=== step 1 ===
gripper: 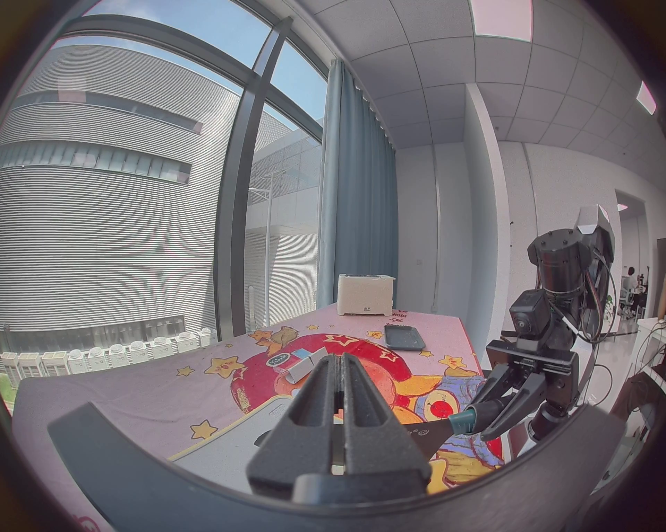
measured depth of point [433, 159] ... 2.68 meters
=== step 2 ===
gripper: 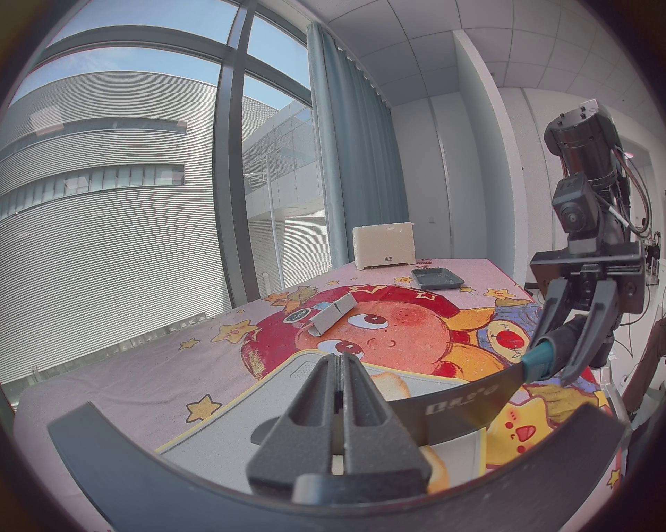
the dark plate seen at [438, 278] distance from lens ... 0.43 meters
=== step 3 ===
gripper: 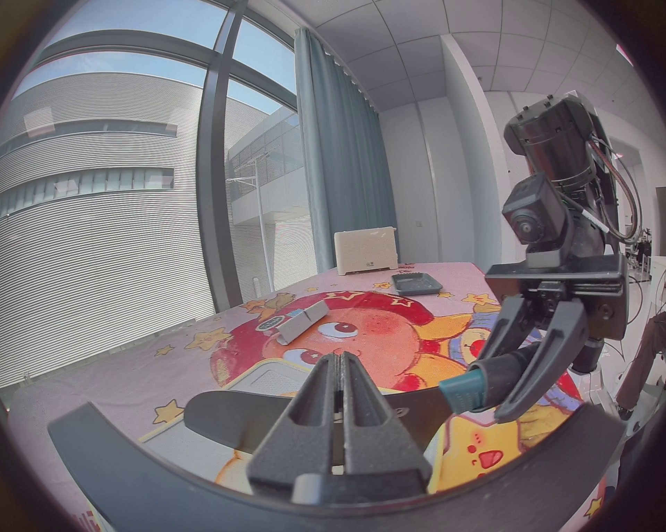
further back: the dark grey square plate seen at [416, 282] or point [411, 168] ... Point [411, 168]
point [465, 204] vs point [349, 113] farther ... Point [465, 204]
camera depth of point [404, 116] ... 2.44 meters
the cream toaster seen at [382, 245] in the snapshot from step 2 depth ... 0.66 meters
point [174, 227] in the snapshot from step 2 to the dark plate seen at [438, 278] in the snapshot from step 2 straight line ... 0.94 meters
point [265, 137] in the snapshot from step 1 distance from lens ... 0.91 meters
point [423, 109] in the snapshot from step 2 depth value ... 2.24 meters
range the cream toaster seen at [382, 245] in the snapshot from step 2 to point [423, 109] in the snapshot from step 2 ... 3.30 meters
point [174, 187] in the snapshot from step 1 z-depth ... 0.57 meters
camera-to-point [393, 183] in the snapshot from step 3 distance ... 2.86 meters
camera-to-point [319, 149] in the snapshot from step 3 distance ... 1.02 meters
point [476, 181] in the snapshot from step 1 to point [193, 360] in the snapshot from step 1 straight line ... 3.18 meters
